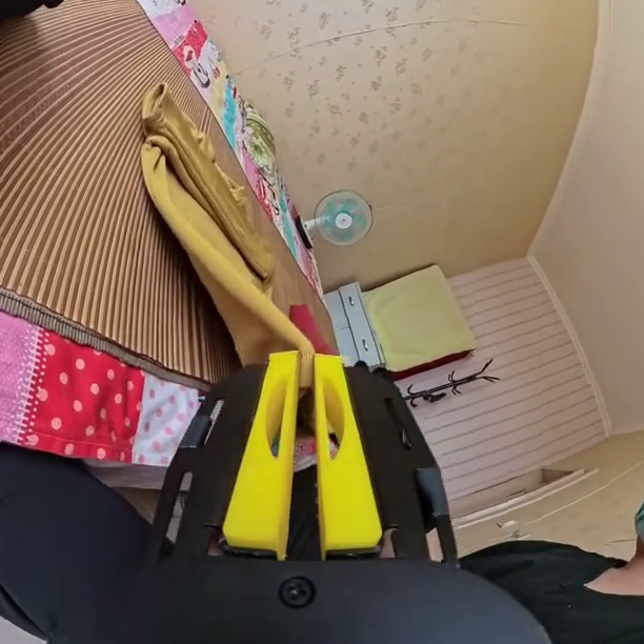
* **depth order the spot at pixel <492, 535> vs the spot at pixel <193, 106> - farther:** spot at pixel <492, 535>
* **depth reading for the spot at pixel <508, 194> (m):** 2.46
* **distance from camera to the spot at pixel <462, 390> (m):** 2.94
